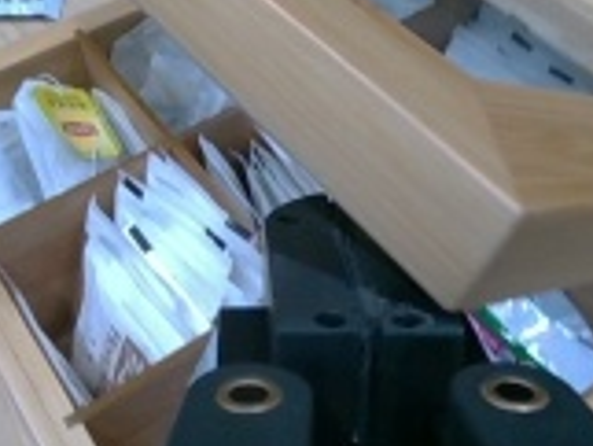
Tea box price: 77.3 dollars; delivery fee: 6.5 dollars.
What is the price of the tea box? 77.3 dollars
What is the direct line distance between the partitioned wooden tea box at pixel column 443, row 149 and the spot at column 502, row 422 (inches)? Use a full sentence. From the partitioned wooden tea box at pixel column 443, row 149 to the spot at column 502, row 422 it is 1.0 inches.
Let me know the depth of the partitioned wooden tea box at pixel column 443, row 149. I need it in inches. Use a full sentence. The z-distance from the camera to the partitioned wooden tea box at pixel column 443, row 149 is 3.1 inches.
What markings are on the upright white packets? They have small dark rectangular marks near their top edges.
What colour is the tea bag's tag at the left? Yellow with some red
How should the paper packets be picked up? Pinch one gently by its top edge
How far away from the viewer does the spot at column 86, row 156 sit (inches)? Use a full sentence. The photo places the spot at column 86, row 156 at a depth of 10.6 inches.
